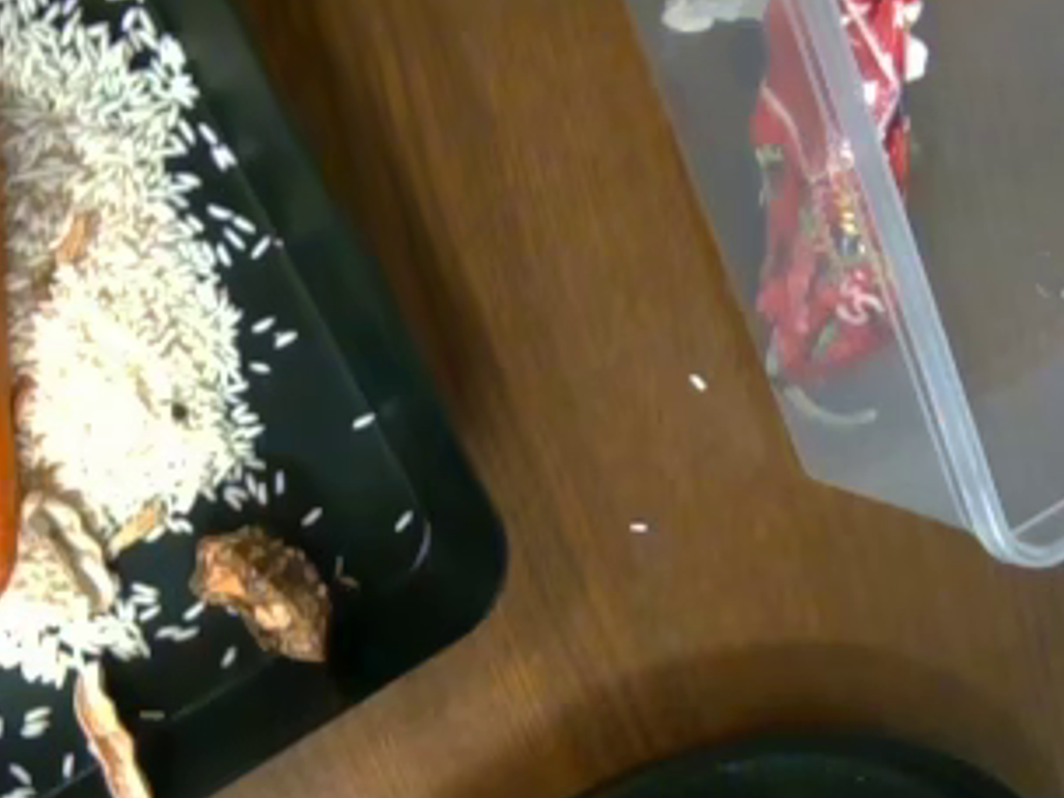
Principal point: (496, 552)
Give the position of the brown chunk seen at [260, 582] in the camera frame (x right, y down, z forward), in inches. (-2.5, 0.3, 12.1)
